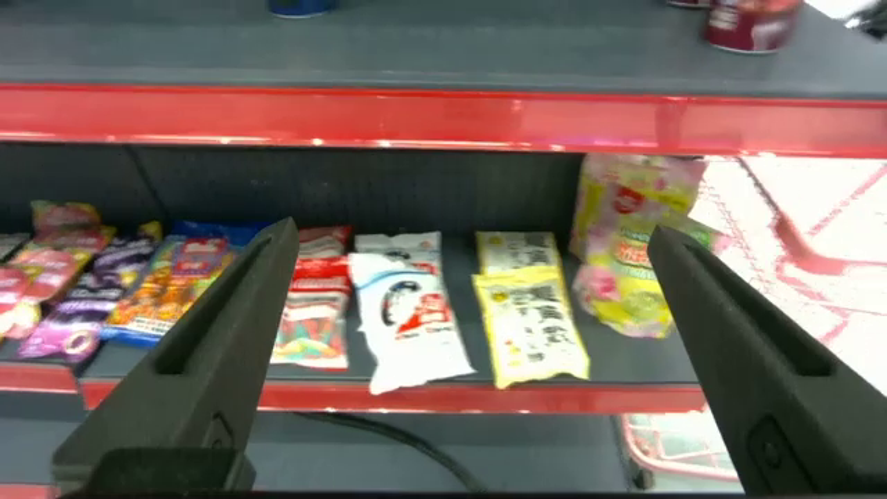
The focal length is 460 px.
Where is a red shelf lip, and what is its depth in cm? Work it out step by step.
Pixel: (125, 112)
Endpoints: (442, 149), (444, 91)
Apparent size = √((444 - 442)² + (149 - 91)²) = 58 px
Actual size ≈ 3.5 cm
Distance = focal length · actual size / apparent size = 460 · 3.5 / 58 = 27.8 cm
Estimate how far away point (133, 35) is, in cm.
35.2
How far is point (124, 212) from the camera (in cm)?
69.8
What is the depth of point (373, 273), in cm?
57.0
